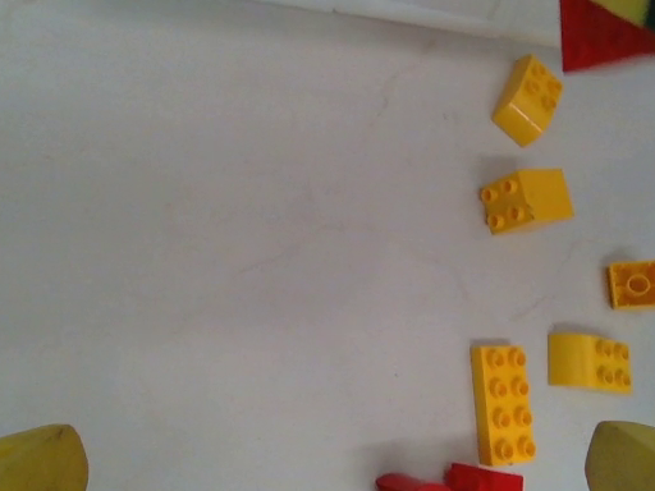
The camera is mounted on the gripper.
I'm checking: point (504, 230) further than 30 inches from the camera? No
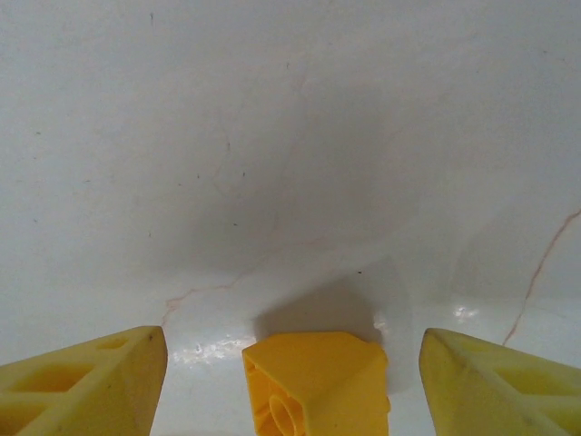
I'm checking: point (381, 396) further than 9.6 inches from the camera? No
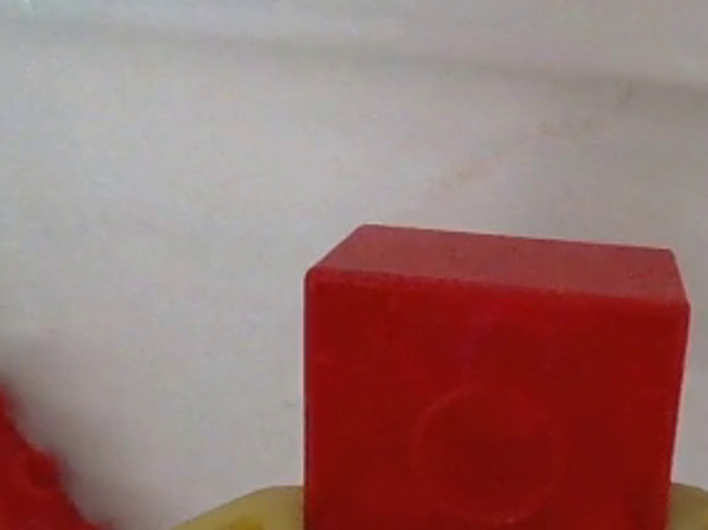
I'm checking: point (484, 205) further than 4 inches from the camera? Yes
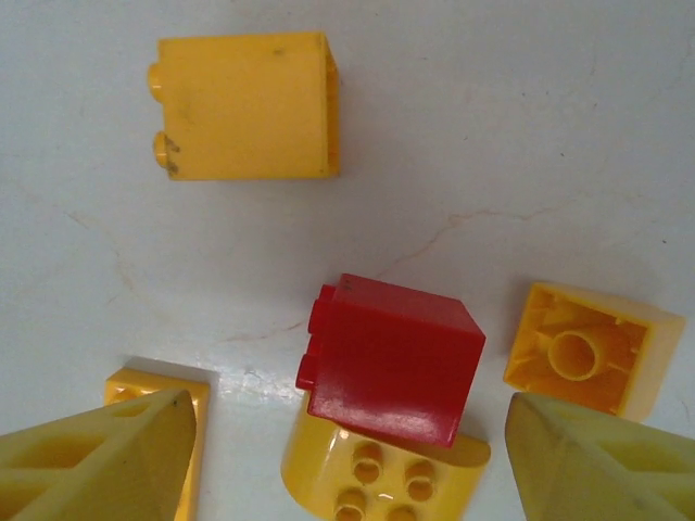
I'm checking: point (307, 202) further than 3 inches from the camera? Yes
